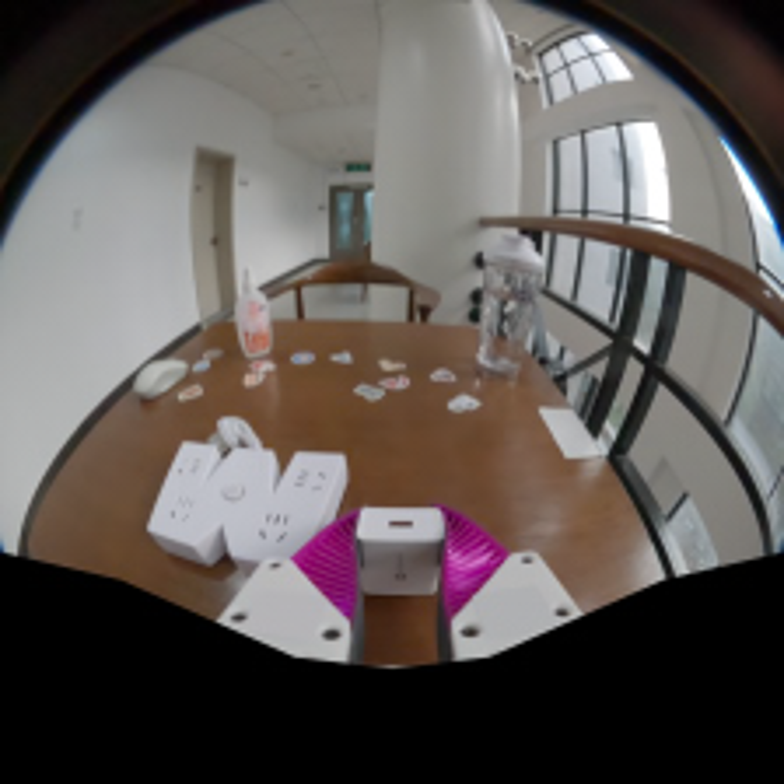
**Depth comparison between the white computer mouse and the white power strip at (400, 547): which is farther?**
the white computer mouse

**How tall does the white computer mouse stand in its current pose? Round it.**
4 centimetres

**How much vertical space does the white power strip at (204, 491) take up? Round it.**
4 centimetres

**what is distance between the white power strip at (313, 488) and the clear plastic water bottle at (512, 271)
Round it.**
34 centimetres

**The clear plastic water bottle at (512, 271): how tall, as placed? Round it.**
20 centimetres

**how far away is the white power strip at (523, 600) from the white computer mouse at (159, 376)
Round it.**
49 centimetres

